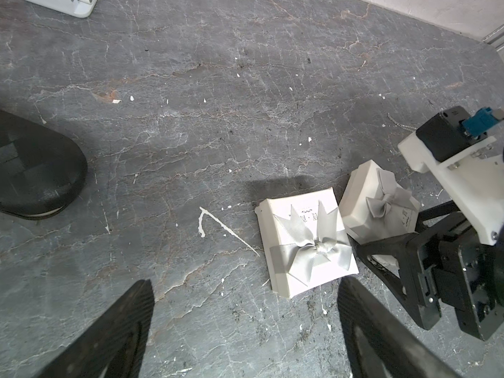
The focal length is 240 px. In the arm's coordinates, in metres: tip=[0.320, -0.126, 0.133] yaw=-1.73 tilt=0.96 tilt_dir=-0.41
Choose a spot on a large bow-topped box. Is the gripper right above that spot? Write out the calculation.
Large bow-topped box: pixel (307, 244)
Spot straight below the gripper: (198, 288)
Offset right in the image ≈ 0.082 m
Offset up in the image ≈ 0.031 m
Image right, in the arm's axes = (cos(yaw), sin(yaw)) = (cos(-1.73), sin(-1.73)) = (-0.159, -0.987)
Image up, in the arm's axes = (-sin(yaw), cos(yaw)) = (0.987, -0.159)
Move = offset right × image right + offset up × image up = 0.082 × (-0.159, -0.987) + 0.031 × (0.987, -0.159) = (0.018, -0.086) m
Goal = tip + move = (0.320, -0.126) + (0.018, -0.086) = (0.338, -0.212) m
Length of the move = √(0.018² + (-0.086)²) = 0.088 m
Lined up (within 0.02 m)? 0.088 ≥ 0.02, so no
